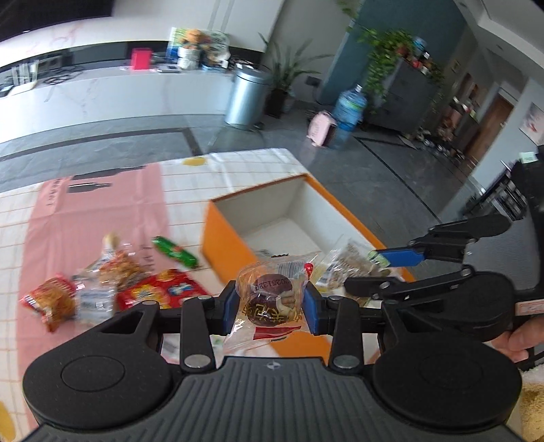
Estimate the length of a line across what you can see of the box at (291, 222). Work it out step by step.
Physical size ≈ 24.8 cm
Endpoints: (202, 242), (347, 210)
Size in pixels = √((347 − 202)² + (242 − 210)²) = 148 px
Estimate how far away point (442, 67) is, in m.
2.379
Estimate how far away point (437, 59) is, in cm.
223.6
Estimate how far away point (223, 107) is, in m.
1.645
